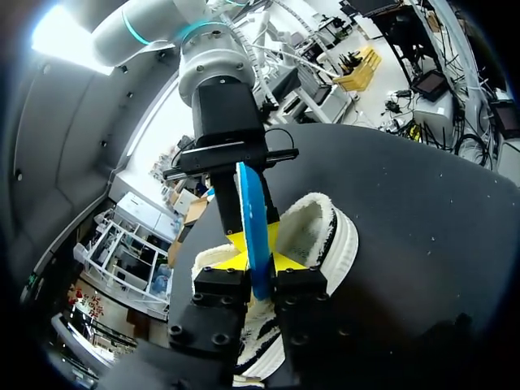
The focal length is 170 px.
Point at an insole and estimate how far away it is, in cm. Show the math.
Position in the image: (254, 215)
Edge pixels: (244, 232), (266, 229)
Size in the image = sqrt((266 - 244)^2 + (232 - 229)^2) = 22 px
Real size: about 1.3 cm
Depth = focal length * real size / size in the image = 170 * 1.3 / 22 = 10.0 cm
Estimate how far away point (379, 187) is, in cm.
15.0
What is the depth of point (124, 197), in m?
3.308
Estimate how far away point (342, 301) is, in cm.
11.7
